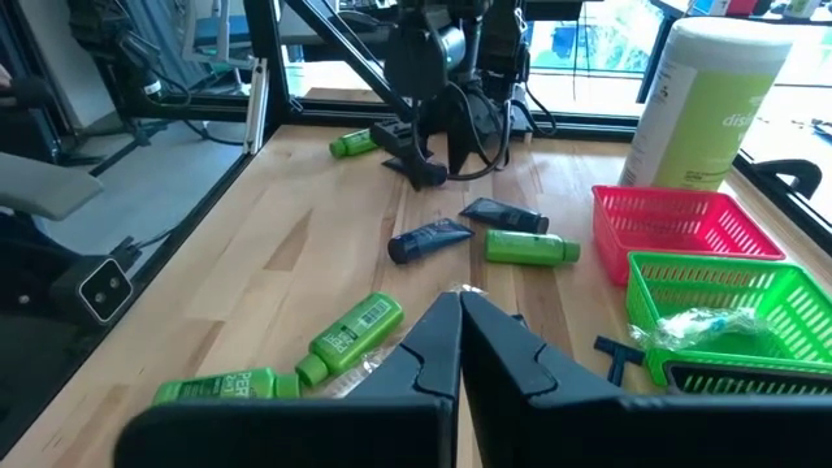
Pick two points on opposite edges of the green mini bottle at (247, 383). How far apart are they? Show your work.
Actual span ≈ 9.7 cm
Opposite edges: (159, 388), (298, 381)
Span in pixels = √((298 - 159)² + (388 - 381)²) = 139 px
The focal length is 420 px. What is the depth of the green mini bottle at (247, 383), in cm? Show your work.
Depth = focal length × actual span / span in pixels = 420 × 9.7 / 139 = 29.3 cm
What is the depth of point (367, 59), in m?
0.67
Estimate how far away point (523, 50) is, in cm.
61.2
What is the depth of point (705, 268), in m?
0.38
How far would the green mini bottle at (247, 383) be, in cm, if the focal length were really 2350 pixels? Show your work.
Depth = focal length × actual span / span in pixels = 2350 × 9.7 / 139 = 164.0 cm
